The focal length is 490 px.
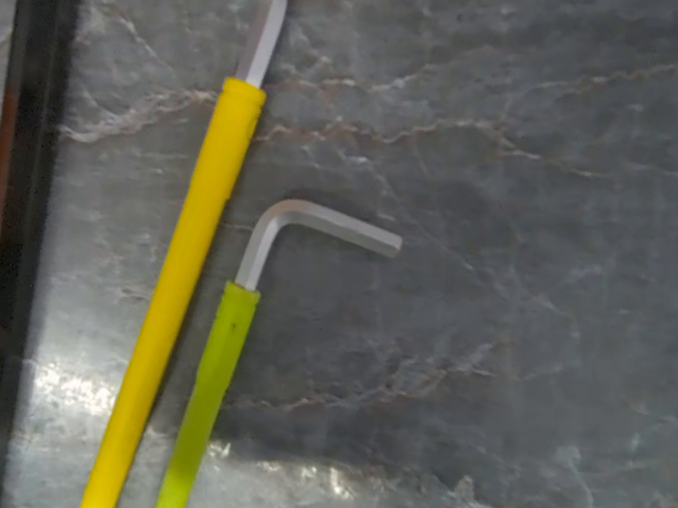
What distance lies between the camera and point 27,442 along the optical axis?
11.1cm

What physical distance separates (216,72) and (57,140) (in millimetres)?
40

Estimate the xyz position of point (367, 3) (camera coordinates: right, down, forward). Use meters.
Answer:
(0.005, -0.051, 0.113)

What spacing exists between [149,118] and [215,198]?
0.024 m

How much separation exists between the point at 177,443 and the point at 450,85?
10.0cm

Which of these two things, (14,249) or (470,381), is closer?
(14,249)

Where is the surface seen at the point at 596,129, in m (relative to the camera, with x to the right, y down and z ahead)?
(0.054, -0.025, 0.125)

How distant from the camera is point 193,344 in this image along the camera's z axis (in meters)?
0.115

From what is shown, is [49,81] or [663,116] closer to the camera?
[49,81]

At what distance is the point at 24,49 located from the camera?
0.092 metres

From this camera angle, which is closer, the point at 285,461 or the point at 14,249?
the point at 14,249

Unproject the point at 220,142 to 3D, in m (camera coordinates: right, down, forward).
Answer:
(-0.026, -0.023, 0.105)

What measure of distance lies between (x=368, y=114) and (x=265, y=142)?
0.024 metres

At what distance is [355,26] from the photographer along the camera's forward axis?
0.113 meters

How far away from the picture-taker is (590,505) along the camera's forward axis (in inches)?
5.38

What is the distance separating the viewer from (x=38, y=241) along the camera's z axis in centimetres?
10.6

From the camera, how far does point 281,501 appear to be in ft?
0.407

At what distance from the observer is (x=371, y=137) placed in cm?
11.7

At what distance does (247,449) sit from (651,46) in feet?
0.404

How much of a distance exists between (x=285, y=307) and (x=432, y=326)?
3.5 centimetres

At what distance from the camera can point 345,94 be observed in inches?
4.51
